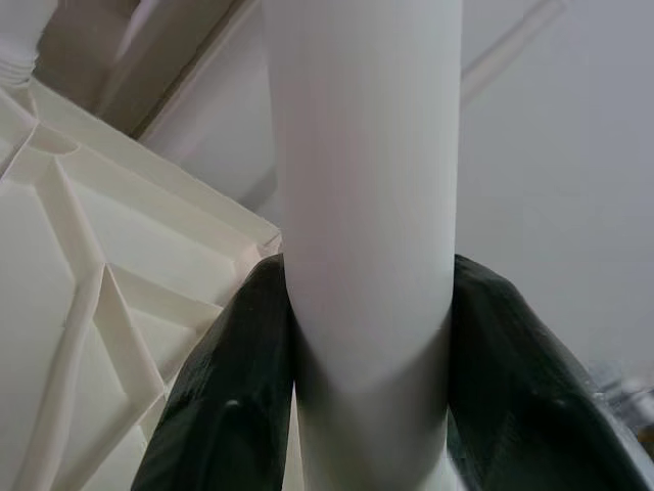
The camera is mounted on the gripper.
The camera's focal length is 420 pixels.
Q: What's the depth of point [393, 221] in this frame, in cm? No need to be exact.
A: ~6 centimeters.
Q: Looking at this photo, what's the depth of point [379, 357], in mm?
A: ~67 millimeters.
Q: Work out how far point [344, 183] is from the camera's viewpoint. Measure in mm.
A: ~62 millimeters.
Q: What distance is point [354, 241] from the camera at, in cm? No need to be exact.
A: ~6 centimeters.
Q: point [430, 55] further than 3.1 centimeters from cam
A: Yes.
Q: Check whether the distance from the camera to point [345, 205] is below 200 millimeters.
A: Yes.
